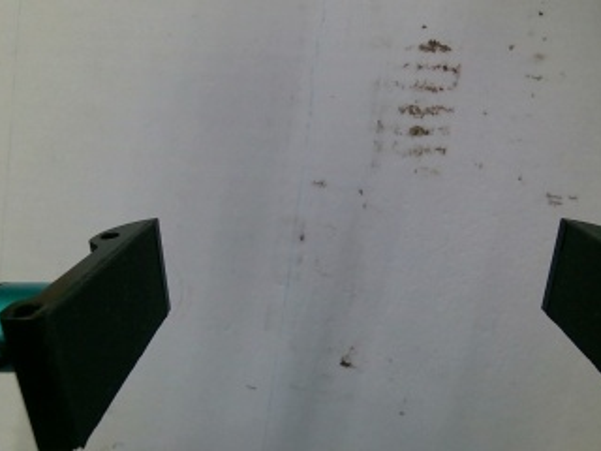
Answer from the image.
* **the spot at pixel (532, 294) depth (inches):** 8
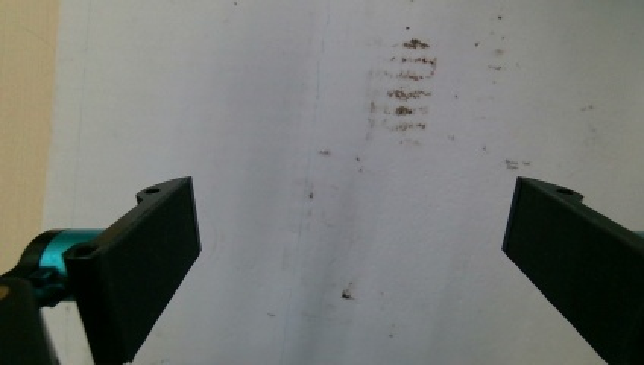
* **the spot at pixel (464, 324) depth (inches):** 9
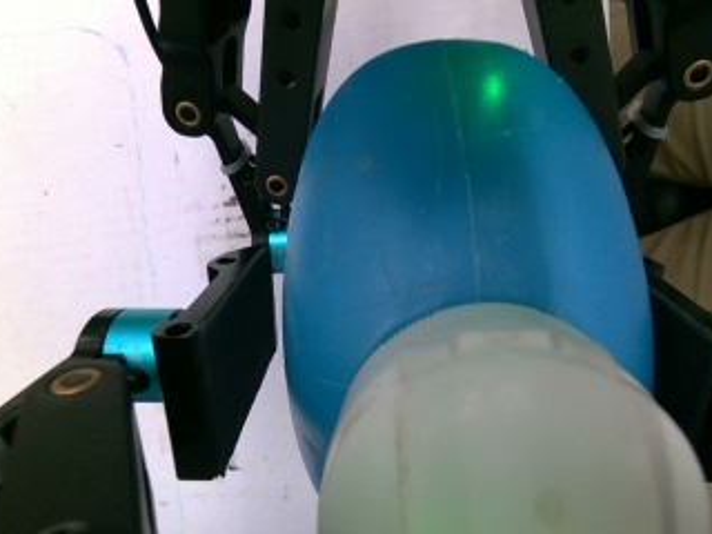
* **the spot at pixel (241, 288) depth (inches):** 4
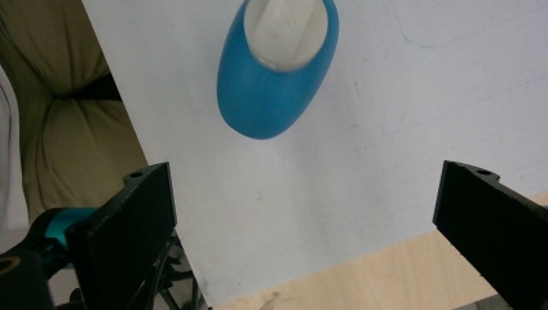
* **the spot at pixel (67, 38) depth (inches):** 16
